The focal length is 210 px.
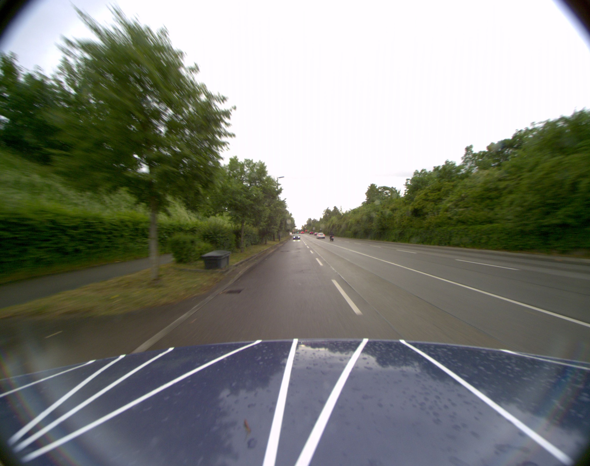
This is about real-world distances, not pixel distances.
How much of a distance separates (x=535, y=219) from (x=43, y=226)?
19.1 m

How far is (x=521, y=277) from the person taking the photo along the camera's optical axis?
6743 millimetres

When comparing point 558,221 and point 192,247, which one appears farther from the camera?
point 558,221

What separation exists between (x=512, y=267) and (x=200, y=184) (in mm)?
11705

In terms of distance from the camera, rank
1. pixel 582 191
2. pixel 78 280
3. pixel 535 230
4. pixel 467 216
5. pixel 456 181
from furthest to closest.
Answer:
pixel 456 181 → pixel 467 216 → pixel 535 230 → pixel 582 191 → pixel 78 280

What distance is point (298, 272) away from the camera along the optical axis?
8934 millimetres

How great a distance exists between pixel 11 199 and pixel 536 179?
2229cm

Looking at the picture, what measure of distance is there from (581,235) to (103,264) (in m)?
19.2

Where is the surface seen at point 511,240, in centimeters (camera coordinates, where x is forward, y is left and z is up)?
(1111, -1152, -29)

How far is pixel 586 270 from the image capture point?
291 inches

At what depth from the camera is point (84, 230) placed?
7454 mm

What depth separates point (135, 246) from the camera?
9.82 m

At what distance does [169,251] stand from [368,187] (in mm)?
78382

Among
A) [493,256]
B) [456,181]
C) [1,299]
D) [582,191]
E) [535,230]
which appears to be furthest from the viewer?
[456,181]

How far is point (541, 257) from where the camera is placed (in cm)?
969

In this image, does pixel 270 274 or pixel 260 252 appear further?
pixel 260 252

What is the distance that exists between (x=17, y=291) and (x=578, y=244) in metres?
18.7

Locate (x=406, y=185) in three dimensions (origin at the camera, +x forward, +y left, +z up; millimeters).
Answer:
(28669, -15301, 6891)

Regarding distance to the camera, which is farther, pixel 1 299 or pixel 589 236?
pixel 589 236

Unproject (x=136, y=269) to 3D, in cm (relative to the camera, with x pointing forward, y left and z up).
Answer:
(772, 594, -127)

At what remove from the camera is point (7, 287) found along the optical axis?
534 centimetres

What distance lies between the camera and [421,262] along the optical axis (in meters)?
10.4

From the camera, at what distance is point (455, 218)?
51.0ft
